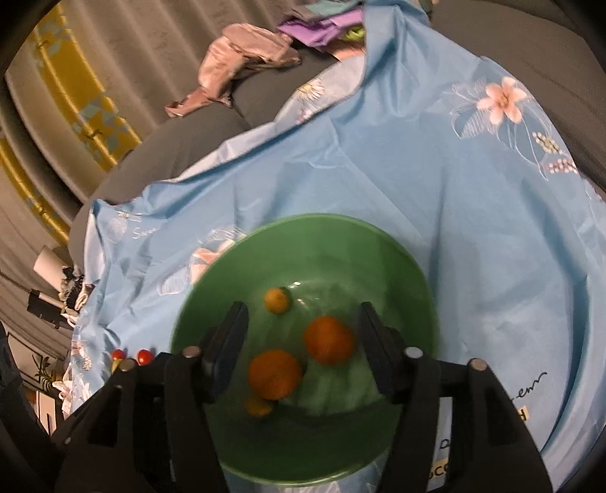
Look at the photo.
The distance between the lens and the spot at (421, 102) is 14.3 in.
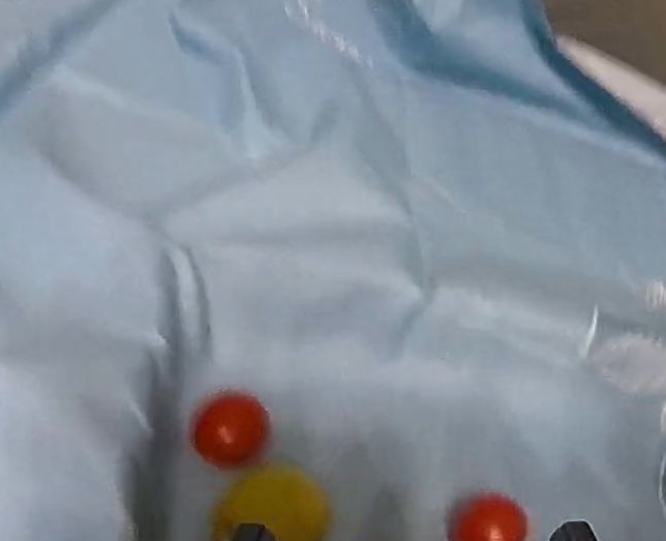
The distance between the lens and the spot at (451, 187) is 14.6 in.
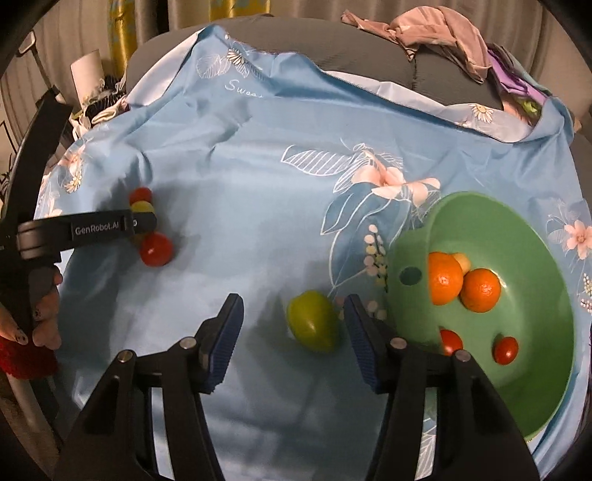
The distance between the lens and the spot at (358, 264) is 6.4 in.
